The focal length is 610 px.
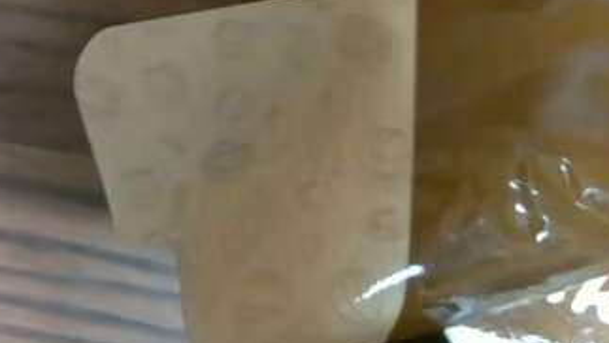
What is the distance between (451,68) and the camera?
0.240 feet

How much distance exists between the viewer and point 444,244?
0.259 ft

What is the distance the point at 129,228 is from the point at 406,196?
3.7cm

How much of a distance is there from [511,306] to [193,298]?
0.045 meters

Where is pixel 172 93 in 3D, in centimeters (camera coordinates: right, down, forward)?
(-1.6, -1.0, 7.7)

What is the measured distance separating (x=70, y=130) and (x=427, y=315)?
2.10 inches

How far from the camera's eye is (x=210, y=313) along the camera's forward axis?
0.078 m

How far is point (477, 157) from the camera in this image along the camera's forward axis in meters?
0.076

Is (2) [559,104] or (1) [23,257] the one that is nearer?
(2) [559,104]

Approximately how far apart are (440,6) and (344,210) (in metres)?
0.028

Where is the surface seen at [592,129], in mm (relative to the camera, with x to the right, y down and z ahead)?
(37, -5, 76)

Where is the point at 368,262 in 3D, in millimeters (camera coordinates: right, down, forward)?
(8, 12, 79)

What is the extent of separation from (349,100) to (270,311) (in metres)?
0.028

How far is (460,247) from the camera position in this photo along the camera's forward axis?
0.260 ft

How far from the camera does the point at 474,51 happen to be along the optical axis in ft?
0.238

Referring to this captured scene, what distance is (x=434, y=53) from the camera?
0.073m

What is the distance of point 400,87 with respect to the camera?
0.243 feet

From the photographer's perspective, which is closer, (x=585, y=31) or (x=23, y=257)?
(x=585, y=31)

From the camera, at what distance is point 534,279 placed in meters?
0.082
